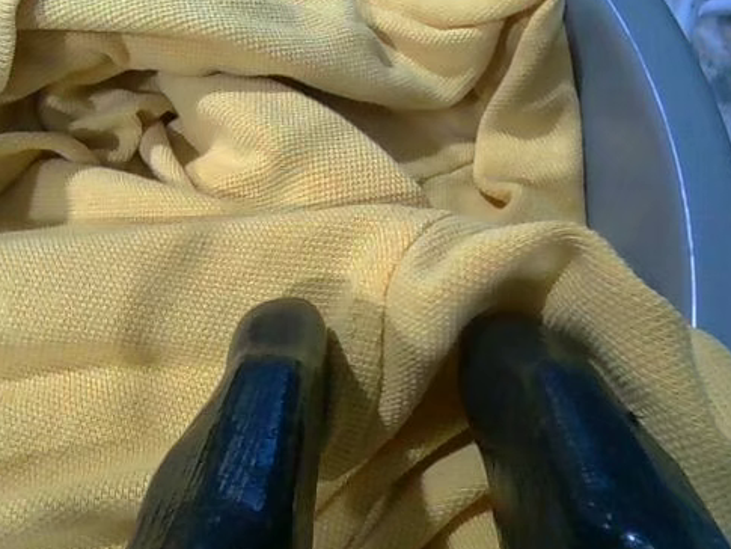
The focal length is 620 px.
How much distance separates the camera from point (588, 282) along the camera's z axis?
0.298 feet

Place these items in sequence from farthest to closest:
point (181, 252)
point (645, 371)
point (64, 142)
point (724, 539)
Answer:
1. point (64, 142)
2. point (181, 252)
3. point (645, 371)
4. point (724, 539)

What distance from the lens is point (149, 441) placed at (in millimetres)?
99

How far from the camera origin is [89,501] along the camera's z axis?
0.297 feet

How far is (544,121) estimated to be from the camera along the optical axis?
0.475 feet

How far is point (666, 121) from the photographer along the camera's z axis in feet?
0.415

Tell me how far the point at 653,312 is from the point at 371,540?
0.055m

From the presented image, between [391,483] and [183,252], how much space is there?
0.054 metres

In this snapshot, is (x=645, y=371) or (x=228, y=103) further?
(x=228, y=103)

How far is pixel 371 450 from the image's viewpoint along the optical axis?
0.313 ft

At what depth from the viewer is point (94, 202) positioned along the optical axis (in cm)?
13.4

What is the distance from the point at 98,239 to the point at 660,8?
0.124 metres

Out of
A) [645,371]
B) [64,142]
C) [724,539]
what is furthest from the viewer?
[64,142]

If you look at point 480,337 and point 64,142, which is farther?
point 64,142

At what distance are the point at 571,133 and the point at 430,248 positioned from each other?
6.8cm

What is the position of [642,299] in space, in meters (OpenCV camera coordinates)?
(0.040, 0.004, 0.090)

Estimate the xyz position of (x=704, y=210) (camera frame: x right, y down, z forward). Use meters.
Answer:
(0.065, -0.012, 0.119)

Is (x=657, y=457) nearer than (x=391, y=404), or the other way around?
(x=657, y=457)

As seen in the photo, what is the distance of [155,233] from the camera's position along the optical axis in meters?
0.111

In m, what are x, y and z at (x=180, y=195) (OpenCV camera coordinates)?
(-0.040, -0.017, 0.132)

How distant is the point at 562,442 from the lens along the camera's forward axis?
0.212 ft

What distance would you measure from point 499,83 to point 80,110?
3.85 inches

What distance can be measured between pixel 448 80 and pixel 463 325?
7.6 centimetres
